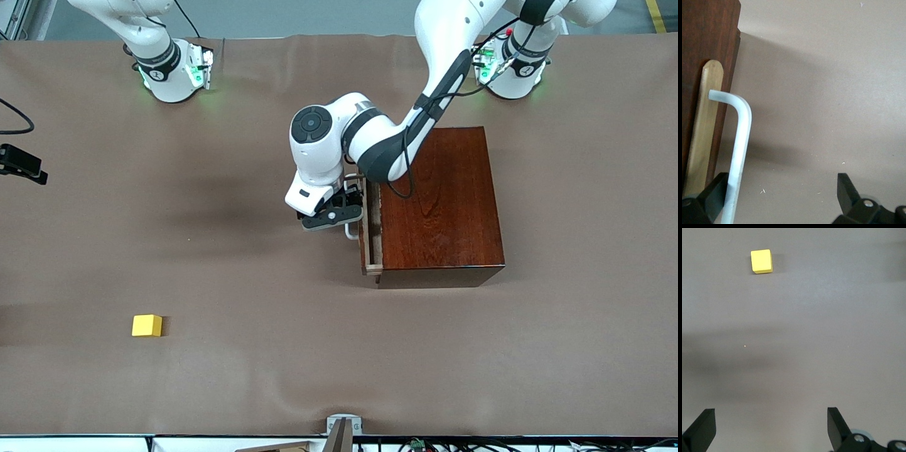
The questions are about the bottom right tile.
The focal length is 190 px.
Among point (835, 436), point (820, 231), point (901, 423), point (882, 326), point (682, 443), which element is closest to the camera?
point (682, 443)

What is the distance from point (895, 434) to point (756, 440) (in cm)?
46.0

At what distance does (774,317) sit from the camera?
1.844 ft

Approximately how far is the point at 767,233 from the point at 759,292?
0.530 feet

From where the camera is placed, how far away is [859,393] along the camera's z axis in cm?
60.7

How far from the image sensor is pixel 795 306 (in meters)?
0.56

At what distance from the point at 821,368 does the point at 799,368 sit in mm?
65

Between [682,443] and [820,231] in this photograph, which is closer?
[682,443]

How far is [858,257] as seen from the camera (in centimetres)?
53.6

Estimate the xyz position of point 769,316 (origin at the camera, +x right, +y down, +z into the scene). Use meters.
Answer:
(-0.073, -0.068, 0.562)

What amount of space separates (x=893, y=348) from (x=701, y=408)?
0.64 m

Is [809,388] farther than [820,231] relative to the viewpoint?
Yes

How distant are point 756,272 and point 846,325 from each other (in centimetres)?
29.7

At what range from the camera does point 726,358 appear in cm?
58.2

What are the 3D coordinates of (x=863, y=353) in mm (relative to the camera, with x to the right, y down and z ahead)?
(209, 40, 584)

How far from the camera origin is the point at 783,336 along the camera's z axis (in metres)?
0.57

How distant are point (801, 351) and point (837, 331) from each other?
122 mm

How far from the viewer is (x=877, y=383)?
60.2cm

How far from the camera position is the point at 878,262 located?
1.768ft

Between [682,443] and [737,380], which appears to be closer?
[682,443]

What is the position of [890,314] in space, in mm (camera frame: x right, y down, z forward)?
(279, -74, 564)

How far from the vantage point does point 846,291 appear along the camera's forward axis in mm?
551

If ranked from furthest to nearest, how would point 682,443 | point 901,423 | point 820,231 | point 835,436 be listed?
point 901,423 → point 820,231 → point 835,436 → point 682,443
